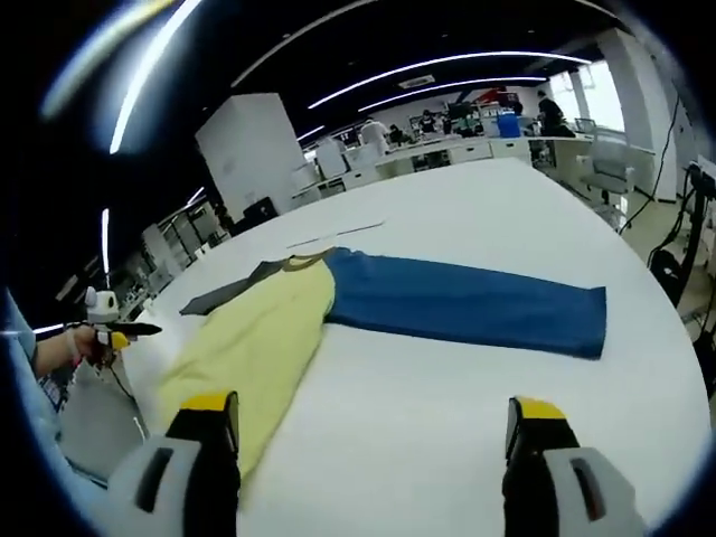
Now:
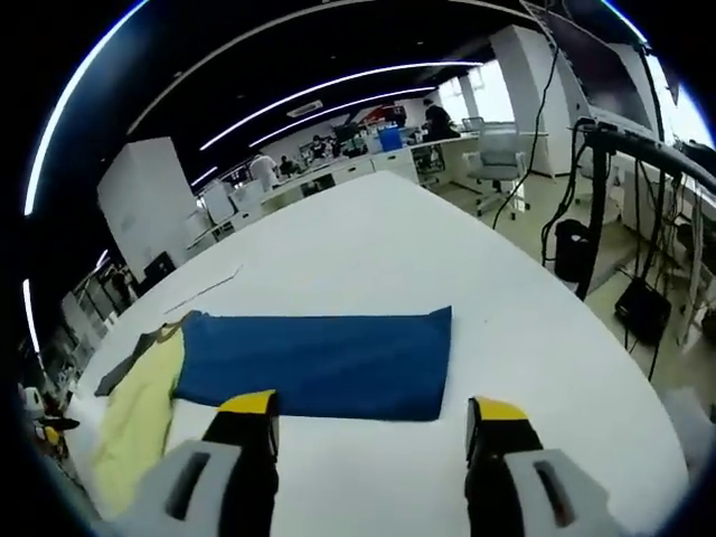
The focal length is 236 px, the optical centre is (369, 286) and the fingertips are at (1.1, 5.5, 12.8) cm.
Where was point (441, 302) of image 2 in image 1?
[592, 283]
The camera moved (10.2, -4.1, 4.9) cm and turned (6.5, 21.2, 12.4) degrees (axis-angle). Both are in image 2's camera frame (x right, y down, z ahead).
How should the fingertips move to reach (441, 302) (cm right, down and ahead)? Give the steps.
Same point in image 1: (592, 283)
Lens distortion: too large to triangulate
Depth ≈ 19.6 cm
Right of the camera = (x - centre x) × depth / focal length = (441 - 369) × 19.6 / 236 = 6.0 cm
Down from the camera = (y - centre y) × depth / focal length = (302 - 286) × 19.6 / 236 = 1.3 cm
Offset = (right, down, depth) - fingertips = (6.0, 1.3, 19.6) - (1.1, 5.5, 12.8) = (4.9, -4.2, 6.8) cm
Between the fingers? no
